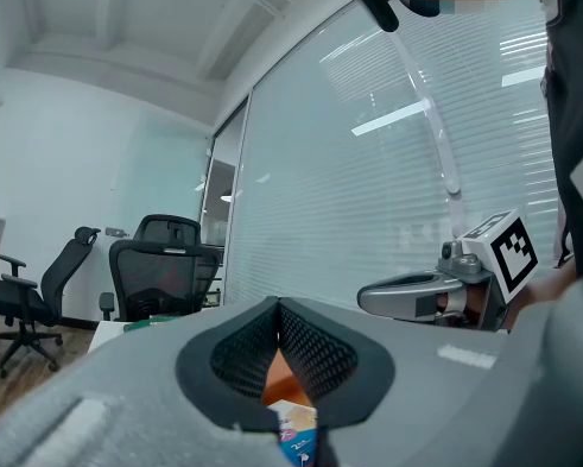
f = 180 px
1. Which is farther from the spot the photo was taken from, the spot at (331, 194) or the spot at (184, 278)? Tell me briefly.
The farther one is the spot at (184, 278).
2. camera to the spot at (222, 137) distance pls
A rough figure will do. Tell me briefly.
About 1.9m.
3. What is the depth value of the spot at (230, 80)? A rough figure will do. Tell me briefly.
It's about 1.9m away.
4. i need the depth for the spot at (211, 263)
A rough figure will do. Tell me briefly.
Maybe 0.9m.
